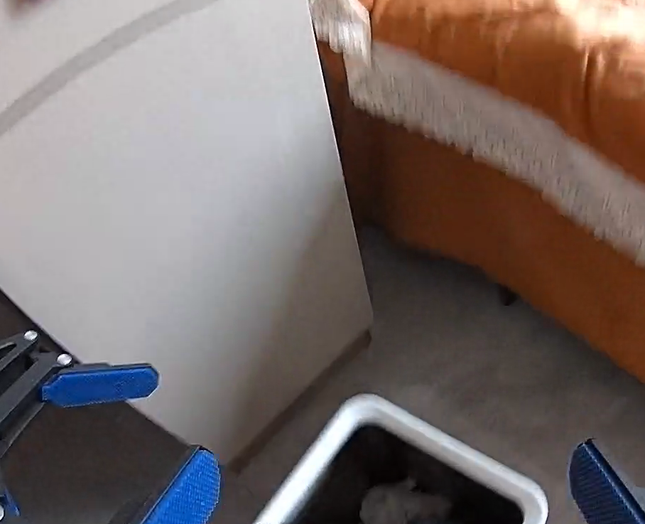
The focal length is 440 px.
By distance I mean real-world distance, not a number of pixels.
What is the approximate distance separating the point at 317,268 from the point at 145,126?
0.28 m

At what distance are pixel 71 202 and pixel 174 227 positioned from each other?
0.10 metres

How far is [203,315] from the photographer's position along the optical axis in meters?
0.43

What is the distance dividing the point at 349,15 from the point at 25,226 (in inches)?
16.79

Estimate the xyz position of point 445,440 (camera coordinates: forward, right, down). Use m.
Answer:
(0.345, 0.104, 0.154)

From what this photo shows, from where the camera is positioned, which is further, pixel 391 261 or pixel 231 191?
pixel 391 261

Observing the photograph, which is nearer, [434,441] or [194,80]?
[194,80]

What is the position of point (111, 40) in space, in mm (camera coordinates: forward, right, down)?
(242, -146, -152)

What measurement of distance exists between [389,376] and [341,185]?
0.37 m

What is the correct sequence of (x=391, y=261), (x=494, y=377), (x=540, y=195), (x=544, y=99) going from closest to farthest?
(x=544, y=99) < (x=540, y=195) < (x=494, y=377) < (x=391, y=261)

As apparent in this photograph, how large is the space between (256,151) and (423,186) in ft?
1.03

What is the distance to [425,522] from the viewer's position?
47.5 centimetres

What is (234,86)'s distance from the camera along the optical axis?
33.1 cm

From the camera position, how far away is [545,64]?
0.37m

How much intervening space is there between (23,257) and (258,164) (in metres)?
0.22

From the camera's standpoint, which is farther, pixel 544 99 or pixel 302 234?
pixel 302 234

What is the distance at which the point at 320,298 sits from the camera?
1.818 ft

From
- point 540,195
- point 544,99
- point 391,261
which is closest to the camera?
point 544,99

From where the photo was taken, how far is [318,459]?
359 mm

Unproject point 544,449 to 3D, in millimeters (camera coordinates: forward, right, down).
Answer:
(562, 337, 283)

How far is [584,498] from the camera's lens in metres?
0.08

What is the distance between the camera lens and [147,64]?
27.1 centimetres

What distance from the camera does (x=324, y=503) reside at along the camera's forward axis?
1.307 ft
